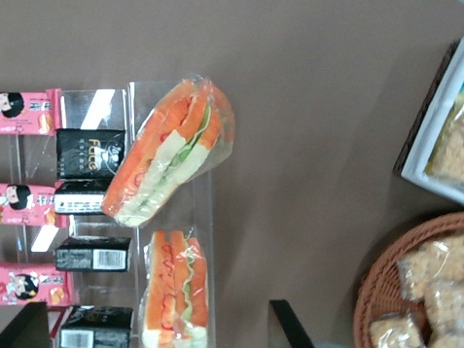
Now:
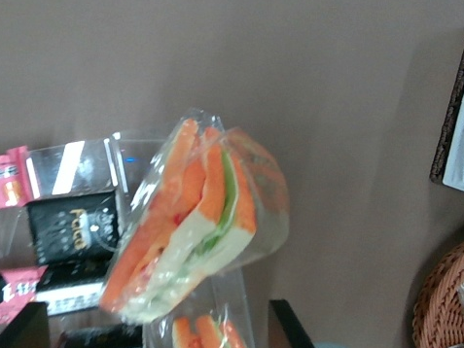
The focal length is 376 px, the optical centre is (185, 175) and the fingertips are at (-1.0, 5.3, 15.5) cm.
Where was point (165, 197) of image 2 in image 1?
[156, 119]
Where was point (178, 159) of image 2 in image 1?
[170, 99]
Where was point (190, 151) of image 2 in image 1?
[180, 95]
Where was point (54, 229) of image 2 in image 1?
[75, 152]
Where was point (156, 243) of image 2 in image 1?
[146, 155]
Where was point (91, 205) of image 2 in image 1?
[105, 138]
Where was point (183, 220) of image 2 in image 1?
[166, 138]
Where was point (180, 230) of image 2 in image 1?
[163, 146]
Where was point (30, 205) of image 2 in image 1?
[59, 131]
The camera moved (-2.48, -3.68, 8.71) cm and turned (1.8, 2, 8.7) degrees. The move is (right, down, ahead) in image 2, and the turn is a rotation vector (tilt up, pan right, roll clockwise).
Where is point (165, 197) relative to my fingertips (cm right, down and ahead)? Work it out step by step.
Same point in image 1: (156, 119)
Lens distortion: small
Corrected for the turn = (156, 119) rotated by (-1.8, -2, -8.7) degrees = (136, 137)
Parallax in y = 137 - 197 = -60 px
Pixels from centre = 137 - 175 = -38 px
Depth = (focal length × move down - pixels from centre × move ahead) / parallax = (376 × (-3.68) - (-38) × 8.71) / (-60) = (-1383.68 - (-330.98)) / (-60) = -1052.7 / (-60) = 17.5 cm
Right of the camera = (x - centre x) × depth / focal length = (165 - 185) × 17.5 / 376 = -0.9 cm
Down from the camera = (y - centre y) × depth / focal length = (197 - 175) × 17.5 / 376 = 1.0 cm
From the fingertips = (right, down, depth) - fingertips = (-0.9, 1.0, 17.5) - (-1.0, 5.3, 15.5) = (0.1, -4.3, 2.0) cm
Between the fingers? no
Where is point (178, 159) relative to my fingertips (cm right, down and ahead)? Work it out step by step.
Same point in image 1: (170, 99)
Lens distortion: small
Corrected for the turn = (170, 99) rotated by (-1.8, -2, -8.7) degrees = (147, 115)
Parallax in y = 115 - 159 = -44 px
Pixels from centre = 115 - 175 = -60 px
Depth = (focal length × move down - pixels from centre × move ahead) / parallax = (376 × (-3.68) - (-60) × 8.71) / (-44) = (-1383.68 - (-522.6)) / (-44) = -861.08 / (-44) = 19.6 cm
Right of the camera = (x - centre x) × depth / focal length = (178 - 185) × 19.6 / 376 = -0.4 cm
Down from the camera = (y - centre y) × depth / focal length = (159 - 175) × 19.6 / 376 = -0.8 cm
From the fingertips = (right, down, depth) - fingertips = (-0.4, -0.8, 19.6) - (-1.0, 5.3, 15.5) = (0.6, -6.1, 4.1) cm
Between the fingers? no
